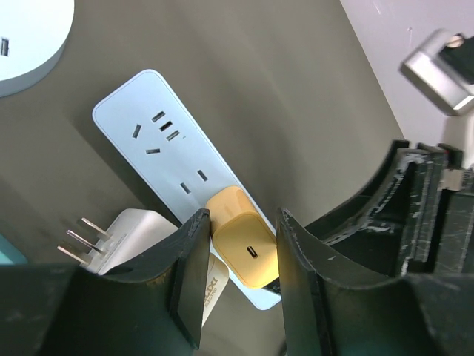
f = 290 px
1. Which image direction, left or right, takes a centred tool away from the pale blue-white power strip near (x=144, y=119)?
right
2. If the photo is trimmed a little at a time from the top, which of the pale blue-white power strip or the yellow charger plug gets cut off first?
the pale blue-white power strip
3. To widen the gap between the yellow charger plug and the pale blue-white power strip by moving only the pale blue-white power strip, should it be shoved left or right in the image?
left
